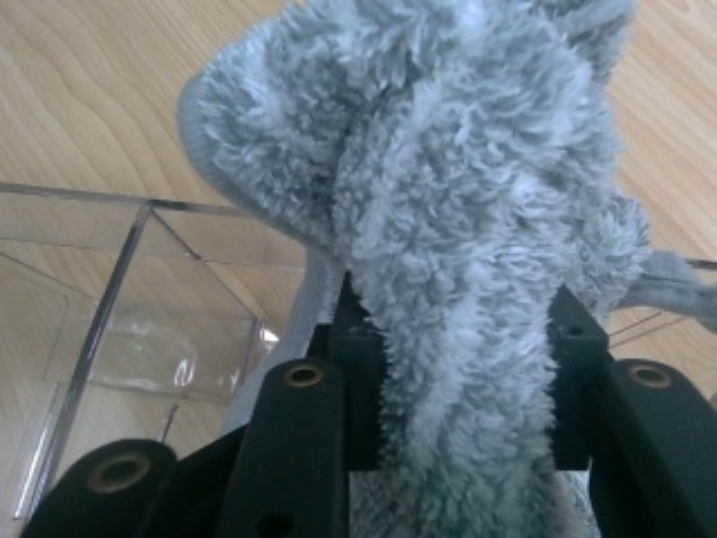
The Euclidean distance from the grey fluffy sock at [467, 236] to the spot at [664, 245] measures 23.3cm.
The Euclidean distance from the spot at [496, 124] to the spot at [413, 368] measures 3.9cm.
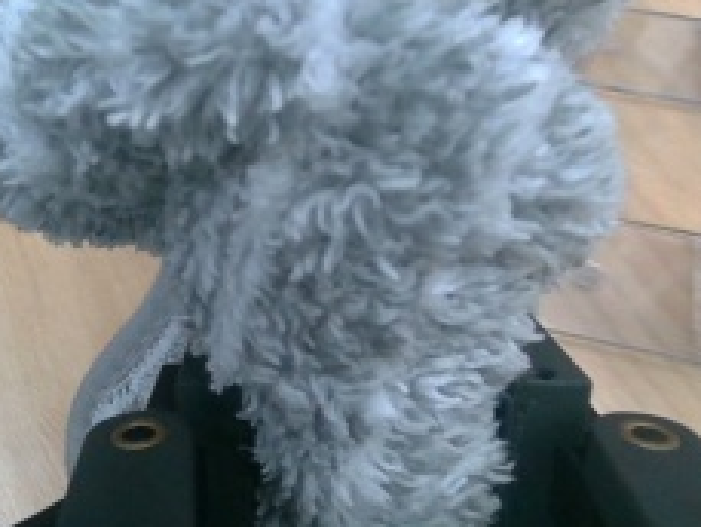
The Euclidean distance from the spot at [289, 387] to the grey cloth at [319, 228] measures 1.8cm.
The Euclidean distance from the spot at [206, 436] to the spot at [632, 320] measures 17.8cm.
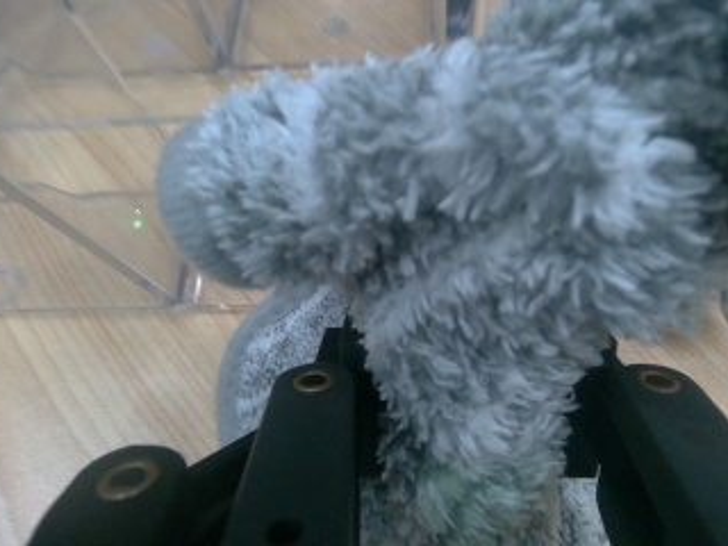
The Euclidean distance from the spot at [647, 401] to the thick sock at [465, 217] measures 3.5cm.
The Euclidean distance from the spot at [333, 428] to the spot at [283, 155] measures 3.5cm.
